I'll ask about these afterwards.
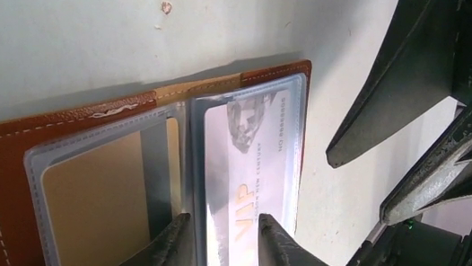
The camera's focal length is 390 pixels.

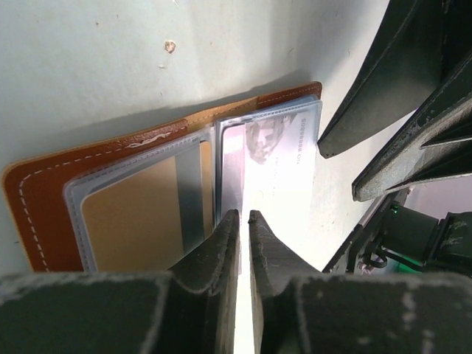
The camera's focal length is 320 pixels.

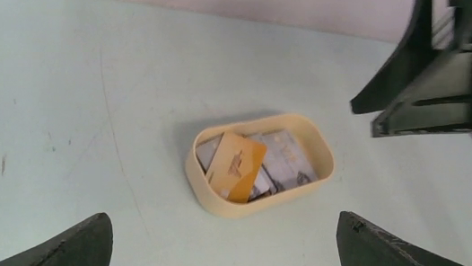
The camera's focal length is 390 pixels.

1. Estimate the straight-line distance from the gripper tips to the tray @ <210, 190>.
256 millimeters.
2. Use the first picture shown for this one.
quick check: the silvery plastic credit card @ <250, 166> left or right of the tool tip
Right.
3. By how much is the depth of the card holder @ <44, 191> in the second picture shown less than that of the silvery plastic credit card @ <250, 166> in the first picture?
81 millimeters.
